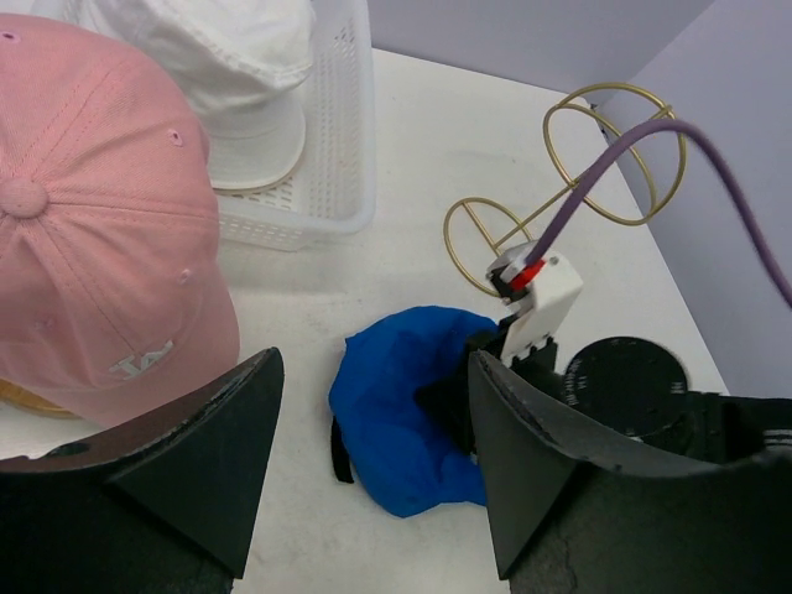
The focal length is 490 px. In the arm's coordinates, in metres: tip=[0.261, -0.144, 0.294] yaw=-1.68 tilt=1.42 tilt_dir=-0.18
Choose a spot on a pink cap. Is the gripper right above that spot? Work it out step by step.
Pink cap: at (119, 318)
Where the gripper would land: (224, 486)
Gap right in the picture: about -0.082 m
Gap up in the picture: about 0.038 m
Picture right, in the arm's axes = (cos(yaw), sin(yaw)) = (cos(-1.68), sin(-1.68)) = (-0.109, -0.994)
Picture up, in the arm's axes = (-sin(yaw), cos(yaw)) = (0.994, -0.109)
Move = gap right * picture right + gap up * picture up = -0.082 * (-0.109, -0.994) + 0.038 * (0.994, -0.109) = (0.047, 0.077) m
Goal = tip + move = (0.261, -0.144) + (0.047, 0.077) = (0.308, -0.067) m
Distance to move = sqrt(0.047^2 + 0.077^2) = 0.090 m
Lined up (within 0.02 m)? 0.090 >= 0.02, so no
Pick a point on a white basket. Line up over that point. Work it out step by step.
White basket: at (326, 201)
Where the gripper would land: (224, 486)
Gap right in the picture: about 0.040 m
Gap up in the picture: about 0.256 m
Picture right, in the arm's axes = (cos(yaw), sin(yaw)) = (cos(-1.68), sin(-1.68)) = (-0.109, -0.994)
Picture up, in the arm's axes = (-sin(yaw), cos(yaw)) = (0.994, -0.109)
Move = gap right * picture right + gap up * picture up = 0.040 * (-0.109, -0.994) + 0.256 * (0.994, -0.109) = (0.250, -0.068) m
Goal = tip + move = (0.261, -0.144) + (0.250, -0.068) = (0.511, -0.212) m
Distance to move = sqrt(0.250^2 + (-0.068)^2) = 0.259 m
Lined up to begin with (within 0.02 m)? 0.259 >= 0.02, so no
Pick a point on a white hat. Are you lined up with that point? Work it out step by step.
White hat: at (235, 55)
Where the gripper would land: (224, 486)
Gap right in the picture: about -0.068 m (measured parallel to the ground, though from here the point appears right of the landing spot)
Gap up in the picture: about 0.279 m
Picture right, in the arm's axes = (cos(yaw), sin(yaw)) = (cos(-1.68), sin(-1.68)) = (-0.109, -0.994)
Picture up, in the arm's axes = (-sin(yaw), cos(yaw)) = (0.994, -0.109)
Move = gap right * picture right + gap up * picture up = -0.068 * (-0.109, -0.994) + 0.279 * (0.994, -0.109) = (0.285, 0.037) m
Goal = tip + move = (0.261, -0.144) + (0.285, 0.037) = (0.546, -0.107) m
Distance to move = sqrt(0.285^2 + 0.037^2) = 0.287 m
Lined up (within 0.02 m)? 0.287 >= 0.02, so no
